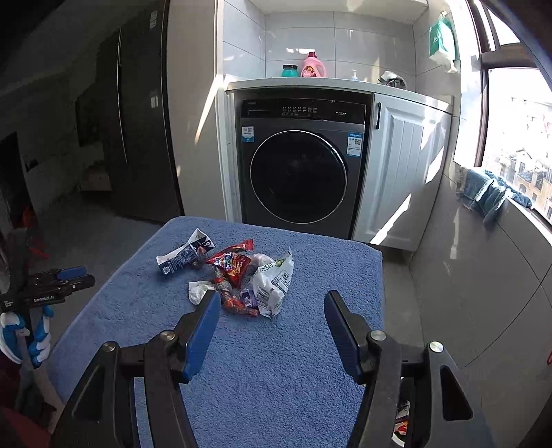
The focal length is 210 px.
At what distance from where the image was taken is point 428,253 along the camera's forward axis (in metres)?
0.881

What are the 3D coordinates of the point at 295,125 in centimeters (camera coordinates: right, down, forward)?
(10.6, -51.6, 85.3)

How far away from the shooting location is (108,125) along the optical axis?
1.130m

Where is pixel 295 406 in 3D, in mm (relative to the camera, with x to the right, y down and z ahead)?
(31, 219, 216)

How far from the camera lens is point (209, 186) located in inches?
44.08

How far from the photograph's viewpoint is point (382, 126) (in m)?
0.759

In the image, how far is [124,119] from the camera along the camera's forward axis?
42.06 inches

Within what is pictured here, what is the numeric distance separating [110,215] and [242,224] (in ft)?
6.636

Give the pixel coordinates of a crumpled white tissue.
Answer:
(198, 291)

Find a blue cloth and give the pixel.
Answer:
[493, 196]

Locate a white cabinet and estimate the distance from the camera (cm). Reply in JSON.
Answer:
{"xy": [400, 172], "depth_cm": 84.5}

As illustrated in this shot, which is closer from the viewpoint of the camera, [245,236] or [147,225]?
[245,236]

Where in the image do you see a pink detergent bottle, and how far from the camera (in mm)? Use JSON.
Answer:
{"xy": [314, 65], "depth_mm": 1051}

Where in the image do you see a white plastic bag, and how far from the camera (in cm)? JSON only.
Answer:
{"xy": [273, 286], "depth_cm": 31.6}

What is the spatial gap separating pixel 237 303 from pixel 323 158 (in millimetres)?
790

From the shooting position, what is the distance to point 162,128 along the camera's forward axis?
103.5 centimetres

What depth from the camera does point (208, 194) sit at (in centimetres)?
115.2

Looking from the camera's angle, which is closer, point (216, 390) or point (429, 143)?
point (216, 390)

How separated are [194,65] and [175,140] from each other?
44.0 centimetres

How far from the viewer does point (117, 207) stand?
1650mm

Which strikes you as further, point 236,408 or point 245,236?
point 245,236

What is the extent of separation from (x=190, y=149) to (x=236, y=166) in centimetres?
27.6
